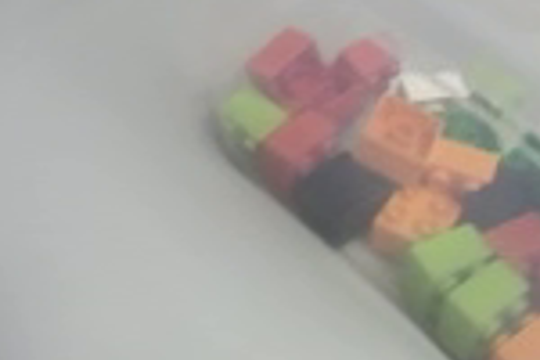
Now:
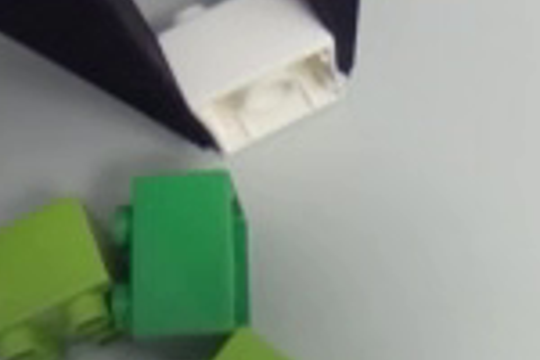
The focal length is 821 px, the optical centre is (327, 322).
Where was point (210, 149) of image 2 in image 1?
out of view
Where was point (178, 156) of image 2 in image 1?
out of view
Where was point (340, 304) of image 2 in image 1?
out of view
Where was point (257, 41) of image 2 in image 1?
out of view
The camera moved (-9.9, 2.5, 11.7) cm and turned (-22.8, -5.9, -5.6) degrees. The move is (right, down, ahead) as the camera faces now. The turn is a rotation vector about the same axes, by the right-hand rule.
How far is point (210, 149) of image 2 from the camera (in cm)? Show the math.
In image 1: out of view, so can't triangulate
Depth ≈ 18.2 cm
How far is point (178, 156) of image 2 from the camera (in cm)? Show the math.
In image 1: out of view, so can't triangulate
Depth ≈ 18.8 cm
